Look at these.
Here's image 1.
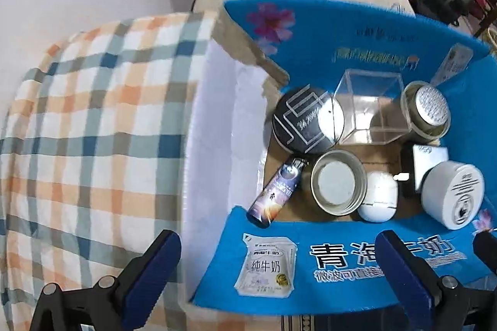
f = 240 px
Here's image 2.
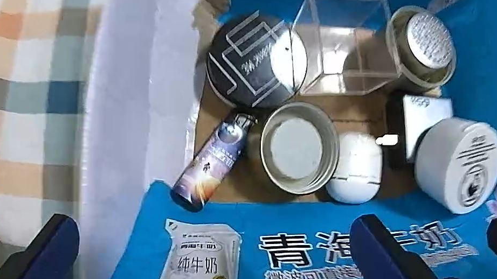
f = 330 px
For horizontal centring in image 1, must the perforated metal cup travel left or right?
Left
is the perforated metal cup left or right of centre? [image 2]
Right
